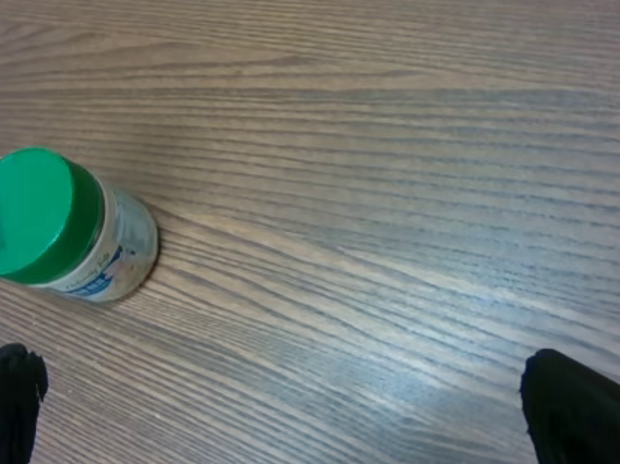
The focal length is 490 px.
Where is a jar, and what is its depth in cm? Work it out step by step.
Location: (59, 232)
Edge pixels: (43, 289), (79, 167)
Apparent size = √((79 − 43)² + (289 − 167)²) = 127 px
Physical size ≈ 6.2 cm
Distance from the camera = focal length × physical size / apparent size = 490 × 6.2 / 127 = 23.9 cm
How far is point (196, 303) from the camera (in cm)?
28.3
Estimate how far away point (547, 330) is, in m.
0.231
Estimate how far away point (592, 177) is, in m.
0.251
